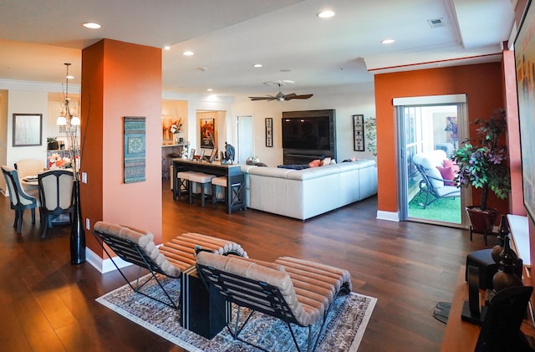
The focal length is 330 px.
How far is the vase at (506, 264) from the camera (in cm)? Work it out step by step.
Opposite edges: (505, 236), (518, 286)
Real size ≈ 26.9 cm
Apparent size = √((518 - 505)² + (286 - 236)²) = 52 px
Distance = focal length · real size / apparent size = 330 · 26.9 / 52 = 170.7 cm
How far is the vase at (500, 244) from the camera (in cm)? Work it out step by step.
Opposite edges: (506, 217), (494, 261)
Real size ≈ 27.0 cm
Apparent size = √((506 - 494)² + (261 - 217)²) = 46 px
Distance = focal length · real size / apparent size = 330 · 27.0 / 46 = 193.7 cm
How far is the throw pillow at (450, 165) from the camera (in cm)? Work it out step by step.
Opposite edges: (443, 161), (458, 168)
Real size ≈ 29.1 cm
Apparent size = √((458 - 443)² + (168 - 161)²) = 17 px
Distance = focal length · real size / apparent size = 330 · 29.1 / 17 = 564.9 cm
